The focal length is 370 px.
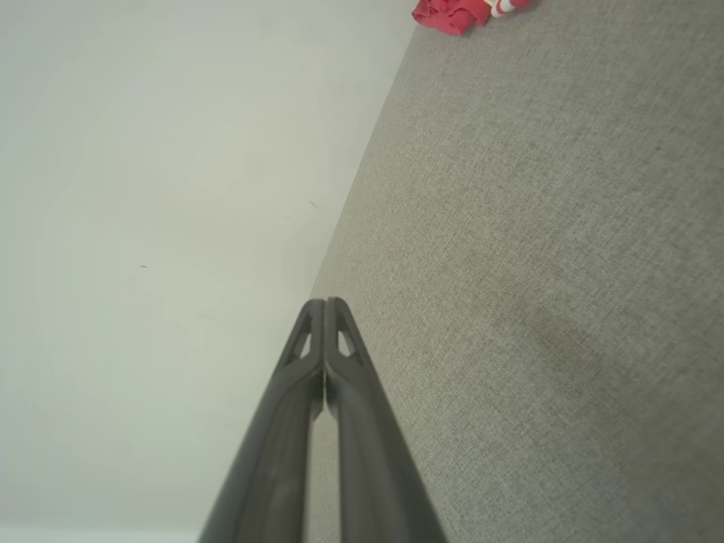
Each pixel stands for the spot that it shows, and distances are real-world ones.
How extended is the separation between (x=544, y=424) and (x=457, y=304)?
81 mm

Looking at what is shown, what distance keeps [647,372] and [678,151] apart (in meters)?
0.077

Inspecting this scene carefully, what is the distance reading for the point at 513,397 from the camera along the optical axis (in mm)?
163

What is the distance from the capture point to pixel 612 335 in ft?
0.444

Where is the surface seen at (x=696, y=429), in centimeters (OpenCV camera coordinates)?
(9.9, 4.6, 10.7)

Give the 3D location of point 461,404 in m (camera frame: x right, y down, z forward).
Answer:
(0.052, 0.068, 0.188)

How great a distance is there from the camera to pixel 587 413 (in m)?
0.134

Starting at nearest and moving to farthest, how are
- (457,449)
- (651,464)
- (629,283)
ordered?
(651,464), (629,283), (457,449)

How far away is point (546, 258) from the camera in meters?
0.169

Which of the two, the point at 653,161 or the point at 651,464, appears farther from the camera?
the point at 653,161

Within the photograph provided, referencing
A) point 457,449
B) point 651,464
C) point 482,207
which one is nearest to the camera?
point 651,464

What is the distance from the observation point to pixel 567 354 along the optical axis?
0.484 feet

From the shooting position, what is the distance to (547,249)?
170 mm

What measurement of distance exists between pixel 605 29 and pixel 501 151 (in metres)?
0.067

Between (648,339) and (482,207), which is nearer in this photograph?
(648,339)

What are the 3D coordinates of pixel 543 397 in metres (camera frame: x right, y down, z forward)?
(0.074, 0.052, 0.151)

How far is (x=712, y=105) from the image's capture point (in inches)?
5.00

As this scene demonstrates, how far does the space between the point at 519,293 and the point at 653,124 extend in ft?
0.264

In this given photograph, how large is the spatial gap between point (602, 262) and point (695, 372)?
0.163 ft

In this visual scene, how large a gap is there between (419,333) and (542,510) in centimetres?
11.6

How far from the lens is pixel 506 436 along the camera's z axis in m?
0.160

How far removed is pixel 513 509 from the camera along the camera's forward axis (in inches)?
5.82

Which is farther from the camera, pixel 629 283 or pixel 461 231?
pixel 461 231
